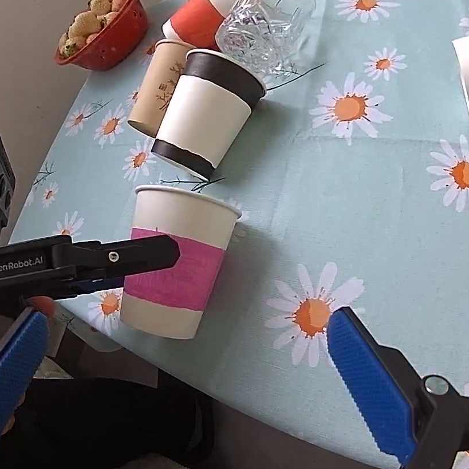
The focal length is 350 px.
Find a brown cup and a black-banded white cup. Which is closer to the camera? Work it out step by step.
Brown cup: pixel (167, 61), depth: about 30.8 cm
Black-banded white cup: pixel (215, 98), depth: about 25.5 cm
Comparison: 25.5 < 30.8
Closer to the camera: black-banded white cup
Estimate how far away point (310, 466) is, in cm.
46.9
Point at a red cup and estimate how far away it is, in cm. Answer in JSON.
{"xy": [193, 25], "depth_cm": 34.2}
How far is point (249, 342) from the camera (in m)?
0.218
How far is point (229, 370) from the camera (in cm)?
21.8
